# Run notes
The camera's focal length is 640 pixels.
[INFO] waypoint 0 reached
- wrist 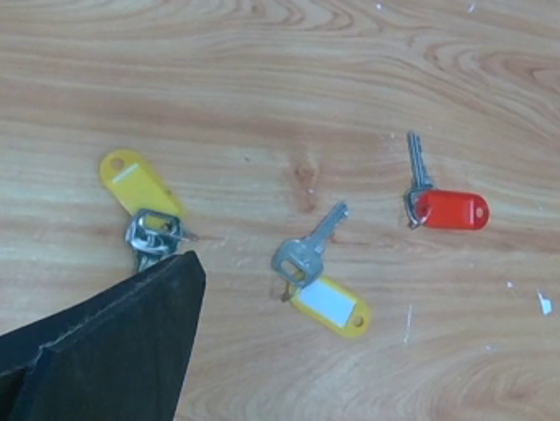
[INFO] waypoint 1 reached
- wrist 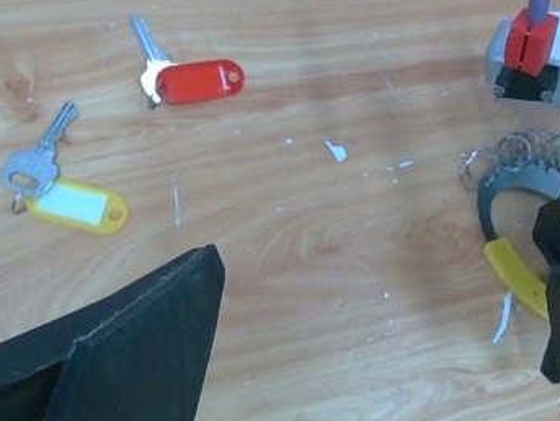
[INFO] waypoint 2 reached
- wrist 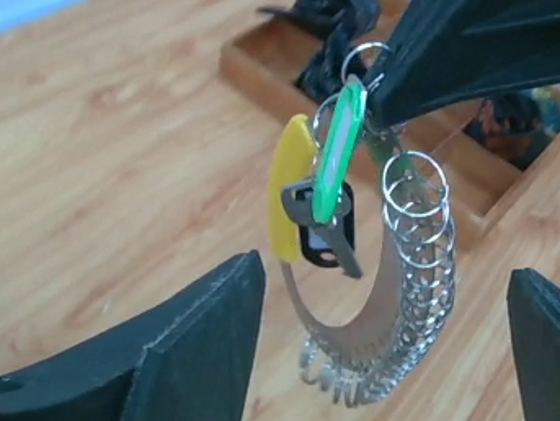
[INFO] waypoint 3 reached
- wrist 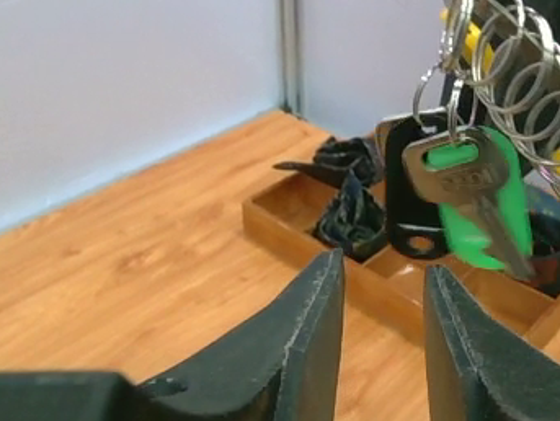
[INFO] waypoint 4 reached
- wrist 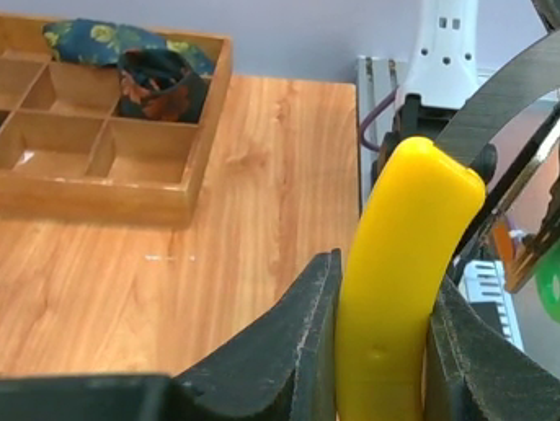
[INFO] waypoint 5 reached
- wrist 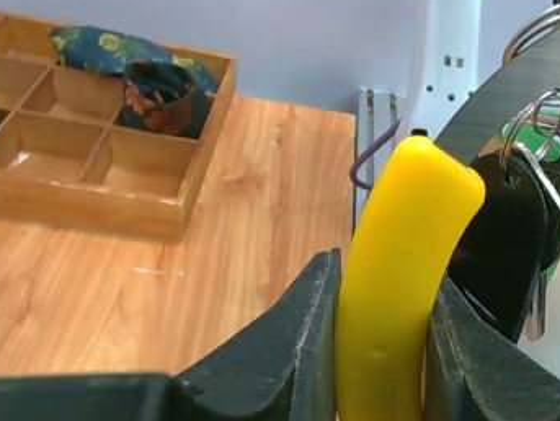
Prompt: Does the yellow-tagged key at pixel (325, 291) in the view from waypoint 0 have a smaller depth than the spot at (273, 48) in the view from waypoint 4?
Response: Yes.

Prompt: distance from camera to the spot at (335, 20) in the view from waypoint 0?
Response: About 14 inches.

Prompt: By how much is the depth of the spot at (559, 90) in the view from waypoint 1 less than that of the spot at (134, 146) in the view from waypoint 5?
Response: 15 inches.

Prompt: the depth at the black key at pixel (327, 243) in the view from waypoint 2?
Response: About 9 inches.

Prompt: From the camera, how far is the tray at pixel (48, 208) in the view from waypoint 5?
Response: About 23 inches.

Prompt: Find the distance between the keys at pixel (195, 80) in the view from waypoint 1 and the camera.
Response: About 14 inches.

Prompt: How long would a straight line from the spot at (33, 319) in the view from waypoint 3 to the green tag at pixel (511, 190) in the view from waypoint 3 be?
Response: About 24 inches.

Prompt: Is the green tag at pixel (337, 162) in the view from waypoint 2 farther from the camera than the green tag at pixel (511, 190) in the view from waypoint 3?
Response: Yes.

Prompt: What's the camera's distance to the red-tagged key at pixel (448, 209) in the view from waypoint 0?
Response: About 14 inches.

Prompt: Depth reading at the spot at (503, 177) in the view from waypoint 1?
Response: About 15 inches.

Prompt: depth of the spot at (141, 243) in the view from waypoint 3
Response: About 30 inches.

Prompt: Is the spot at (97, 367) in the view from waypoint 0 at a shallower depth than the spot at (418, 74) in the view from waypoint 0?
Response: Yes.

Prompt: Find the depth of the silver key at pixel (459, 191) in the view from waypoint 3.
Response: About 6 inches.

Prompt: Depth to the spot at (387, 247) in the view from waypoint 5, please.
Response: About 4 inches.

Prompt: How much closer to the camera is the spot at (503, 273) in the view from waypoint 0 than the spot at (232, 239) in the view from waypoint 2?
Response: 9 inches.

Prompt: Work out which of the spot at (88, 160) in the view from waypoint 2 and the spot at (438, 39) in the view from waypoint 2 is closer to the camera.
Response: The spot at (438, 39) in the view from waypoint 2.

